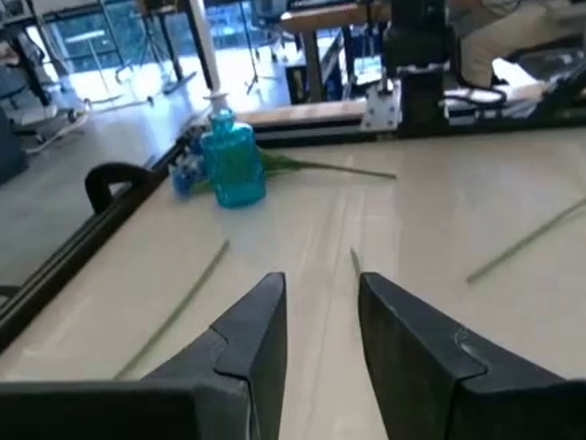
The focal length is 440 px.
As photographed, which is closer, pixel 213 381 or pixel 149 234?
pixel 213 381

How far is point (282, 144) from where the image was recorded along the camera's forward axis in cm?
64.4

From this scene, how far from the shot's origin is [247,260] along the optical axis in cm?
42.7

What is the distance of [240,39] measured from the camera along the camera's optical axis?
13.807 feet

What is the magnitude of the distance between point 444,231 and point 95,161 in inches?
129.20

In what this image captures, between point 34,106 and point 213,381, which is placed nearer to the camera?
point 213,381

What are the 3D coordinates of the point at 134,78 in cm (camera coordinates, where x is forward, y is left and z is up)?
(459.0, 169.9, 151.7)

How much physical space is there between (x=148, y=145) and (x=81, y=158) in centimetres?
55.2

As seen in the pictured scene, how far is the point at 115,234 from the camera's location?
520mm

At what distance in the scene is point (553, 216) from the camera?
0.403 metres

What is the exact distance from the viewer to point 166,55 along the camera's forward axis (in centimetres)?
451.7

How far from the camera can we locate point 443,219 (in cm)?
42.9

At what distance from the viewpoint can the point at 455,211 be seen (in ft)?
1.430

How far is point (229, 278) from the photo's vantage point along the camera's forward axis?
40.9cm

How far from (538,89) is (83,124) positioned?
4.256 metres

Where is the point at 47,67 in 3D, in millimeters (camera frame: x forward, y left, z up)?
(4304, 2493, 1545)

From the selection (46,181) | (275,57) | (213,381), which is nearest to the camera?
(213,381)

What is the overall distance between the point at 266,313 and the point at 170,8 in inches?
160.81

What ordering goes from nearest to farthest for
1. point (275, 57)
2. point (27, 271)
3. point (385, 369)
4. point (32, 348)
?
1. point (385, 369)
2. point (32, 348)
3. point (27, 271)
4. point (275, 57)

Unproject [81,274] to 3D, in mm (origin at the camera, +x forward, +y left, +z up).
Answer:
(460, 228, -58)

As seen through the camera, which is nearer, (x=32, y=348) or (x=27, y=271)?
(x=32, y=348)

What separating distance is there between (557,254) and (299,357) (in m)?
0.228

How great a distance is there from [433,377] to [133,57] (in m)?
5.069
